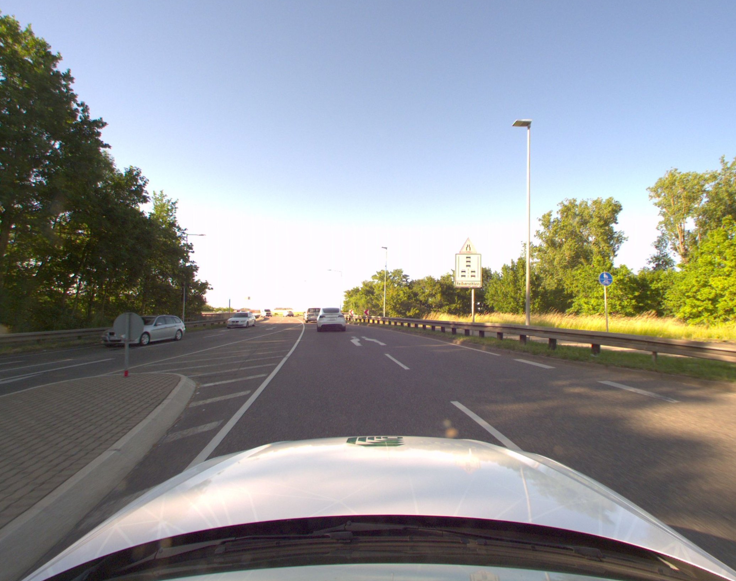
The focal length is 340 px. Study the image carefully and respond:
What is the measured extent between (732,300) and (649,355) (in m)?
44.9

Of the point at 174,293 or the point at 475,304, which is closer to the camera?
the point at 174,293

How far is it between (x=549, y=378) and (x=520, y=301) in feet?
170

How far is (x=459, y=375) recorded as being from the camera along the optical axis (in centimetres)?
743

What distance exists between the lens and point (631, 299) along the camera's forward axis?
45.1 metres

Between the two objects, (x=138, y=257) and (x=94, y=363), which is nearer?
(x=94, y=363)

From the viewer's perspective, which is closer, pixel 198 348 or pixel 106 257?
pixel 198 348

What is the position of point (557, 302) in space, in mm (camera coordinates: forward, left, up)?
(55752, -30808, -2082)

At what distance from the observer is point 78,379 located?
6.94m

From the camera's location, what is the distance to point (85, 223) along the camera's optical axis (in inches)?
659

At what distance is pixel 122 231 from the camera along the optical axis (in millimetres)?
17941

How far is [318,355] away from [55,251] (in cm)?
1950

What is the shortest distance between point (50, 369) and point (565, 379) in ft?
41.3

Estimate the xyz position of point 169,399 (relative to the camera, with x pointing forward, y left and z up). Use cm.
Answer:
(530, 309, -168)

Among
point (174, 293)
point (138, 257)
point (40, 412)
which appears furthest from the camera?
point (174, 293)

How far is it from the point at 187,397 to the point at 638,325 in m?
17.8

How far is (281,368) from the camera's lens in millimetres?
8901

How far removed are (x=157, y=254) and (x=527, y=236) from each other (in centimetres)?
2402

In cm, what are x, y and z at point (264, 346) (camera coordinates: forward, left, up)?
(1464, 440, -239)

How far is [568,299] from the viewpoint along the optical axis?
5699 centimetres

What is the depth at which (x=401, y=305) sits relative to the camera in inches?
1922

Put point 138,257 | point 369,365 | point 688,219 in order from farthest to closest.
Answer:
point 688,219, point 138,257, point 369,365

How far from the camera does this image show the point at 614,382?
6360 mm
